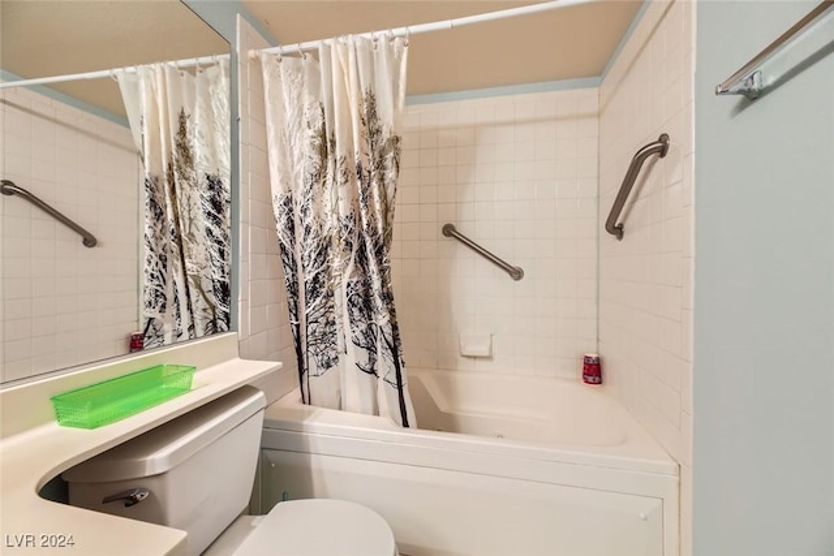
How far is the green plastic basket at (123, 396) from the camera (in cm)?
72.6
